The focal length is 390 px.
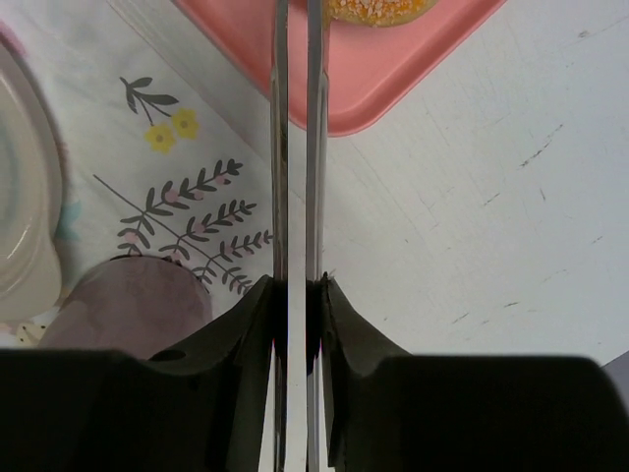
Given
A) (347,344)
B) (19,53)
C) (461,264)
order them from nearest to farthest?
1. (347,344)
2. (19,53)
3. (461,264)

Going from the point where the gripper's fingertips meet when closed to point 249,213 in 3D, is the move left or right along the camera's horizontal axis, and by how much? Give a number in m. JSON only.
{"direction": "left", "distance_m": 0.032}

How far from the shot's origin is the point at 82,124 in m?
0.18

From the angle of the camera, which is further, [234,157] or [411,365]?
[234,157]

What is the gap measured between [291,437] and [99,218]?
0.25 metres

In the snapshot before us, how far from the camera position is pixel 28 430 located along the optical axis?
3.0cm

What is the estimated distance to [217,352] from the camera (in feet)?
0.25

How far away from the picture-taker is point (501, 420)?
0.03 metres

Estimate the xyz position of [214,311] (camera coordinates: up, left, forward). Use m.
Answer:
(-0.046, 0.067, 0.257)

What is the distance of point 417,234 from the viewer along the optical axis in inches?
10.10

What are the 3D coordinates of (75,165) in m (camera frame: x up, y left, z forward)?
(0.038, 0.120, 0.191)

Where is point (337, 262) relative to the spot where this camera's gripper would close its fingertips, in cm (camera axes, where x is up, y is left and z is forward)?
(0.3, -2.1, 10.6)

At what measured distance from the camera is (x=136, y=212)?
20.9cm

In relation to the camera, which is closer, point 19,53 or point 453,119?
point 19,53

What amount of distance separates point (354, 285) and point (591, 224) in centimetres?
18.3

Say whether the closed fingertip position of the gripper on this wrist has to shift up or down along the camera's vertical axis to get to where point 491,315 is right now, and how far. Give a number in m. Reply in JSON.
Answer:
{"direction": "down", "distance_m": 0.043}

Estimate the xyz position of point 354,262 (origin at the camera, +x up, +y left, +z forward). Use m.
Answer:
(-0.014, -0.026, 0.258)

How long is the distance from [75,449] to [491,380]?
0.112 feet

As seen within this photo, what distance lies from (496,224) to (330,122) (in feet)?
0.47

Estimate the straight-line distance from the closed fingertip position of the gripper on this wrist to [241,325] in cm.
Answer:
5.7

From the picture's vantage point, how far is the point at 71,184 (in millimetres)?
195

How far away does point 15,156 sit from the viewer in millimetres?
175

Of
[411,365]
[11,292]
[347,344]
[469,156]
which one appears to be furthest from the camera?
[469,156]

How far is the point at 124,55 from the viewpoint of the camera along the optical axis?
0.17 m

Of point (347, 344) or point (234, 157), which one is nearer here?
point (347, 344)

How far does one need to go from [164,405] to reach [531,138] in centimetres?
25.6
